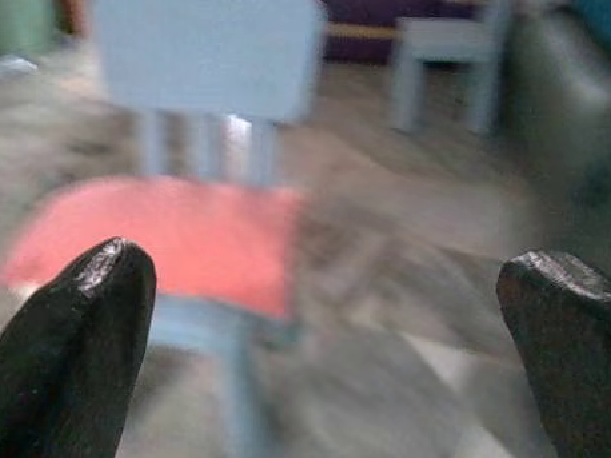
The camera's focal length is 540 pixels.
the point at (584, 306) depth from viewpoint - 79 millimetres
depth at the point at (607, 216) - 896 millimetres
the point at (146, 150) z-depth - 861 millimetres
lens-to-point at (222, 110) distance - 800 millimetres
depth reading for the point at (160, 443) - 848 millimetres
